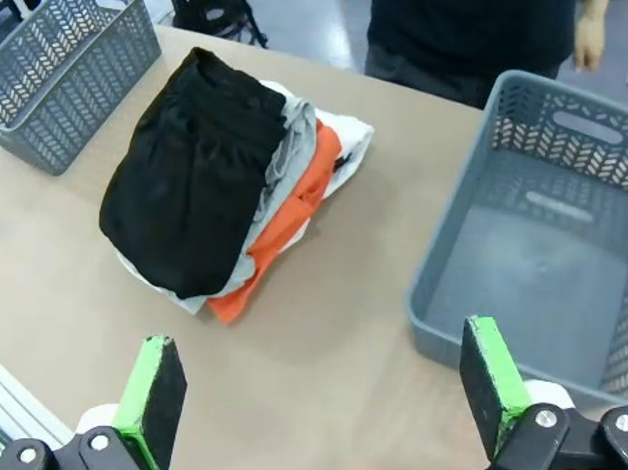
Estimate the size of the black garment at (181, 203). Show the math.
Real span ≈ 22.4 cm
Edge pixels: (146, 278), (244, 73)
Span in pixels = √((244 - 146)² + (278 - 73)²) = 227 px
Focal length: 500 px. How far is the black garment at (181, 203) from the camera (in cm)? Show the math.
Distance from the camera = focal length · real span / span in pixels = 500 · 22.4 / 227 = 49.3 cm
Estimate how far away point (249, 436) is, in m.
0.470
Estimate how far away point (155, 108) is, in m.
0.521
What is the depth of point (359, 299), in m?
0.534
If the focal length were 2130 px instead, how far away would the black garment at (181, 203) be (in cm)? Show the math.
Distance from the camera = focal length · real span / span in pixels = 2130 · 22.4 / 227 = 210.2 cm
